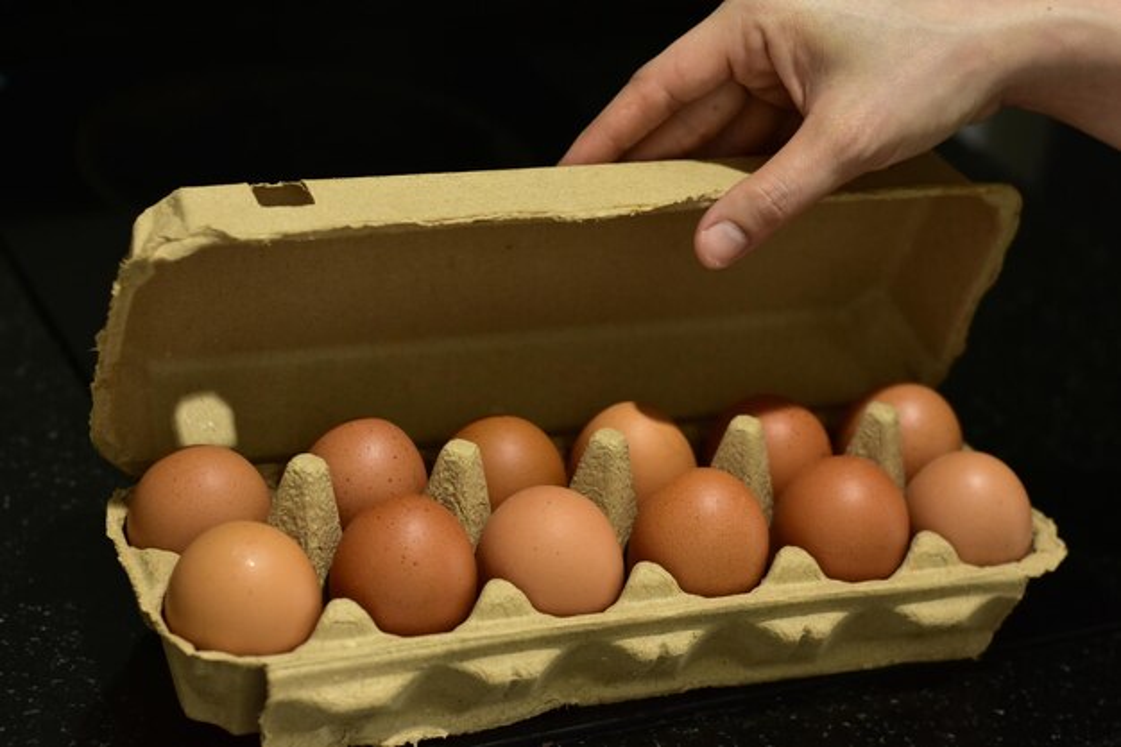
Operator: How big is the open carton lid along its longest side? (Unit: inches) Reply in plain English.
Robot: Around 11.6 inches, longest side.
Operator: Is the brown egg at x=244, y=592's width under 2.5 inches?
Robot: Yes.
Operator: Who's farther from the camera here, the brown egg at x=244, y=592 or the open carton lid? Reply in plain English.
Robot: The open carton lid is more distant.
